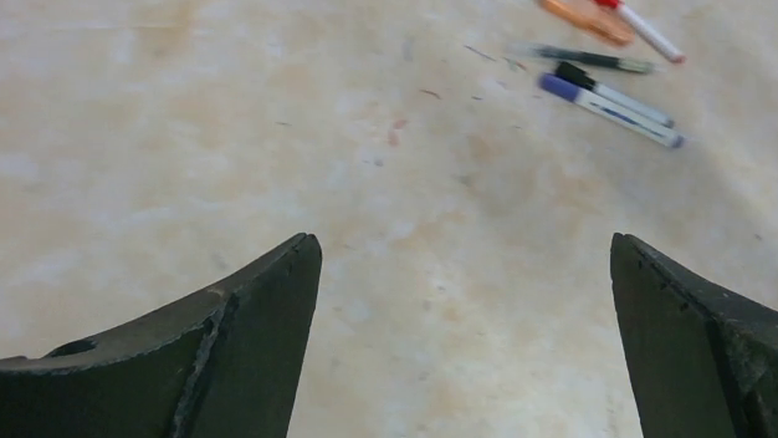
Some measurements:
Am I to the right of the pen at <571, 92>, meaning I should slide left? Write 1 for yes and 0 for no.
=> 0
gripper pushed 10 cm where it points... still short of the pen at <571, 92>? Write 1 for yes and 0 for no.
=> 1
